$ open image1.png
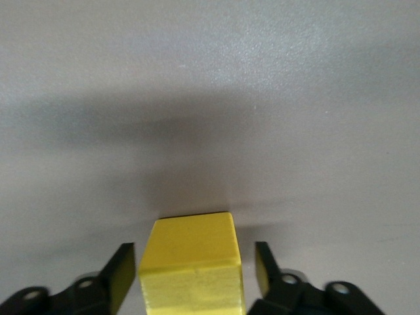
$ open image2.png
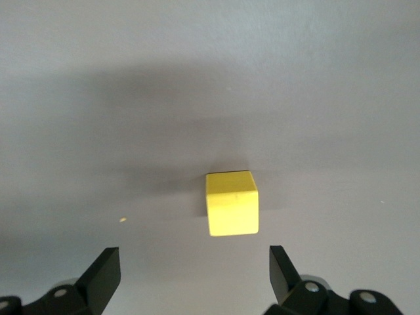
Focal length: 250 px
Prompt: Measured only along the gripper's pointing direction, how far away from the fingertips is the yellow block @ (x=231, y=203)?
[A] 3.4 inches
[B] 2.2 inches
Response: [A] 3.4 inches

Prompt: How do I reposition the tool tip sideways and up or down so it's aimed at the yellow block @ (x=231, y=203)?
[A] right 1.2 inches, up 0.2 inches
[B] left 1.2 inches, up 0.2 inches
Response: [A] right 1.2 inches, up 0.2 inches

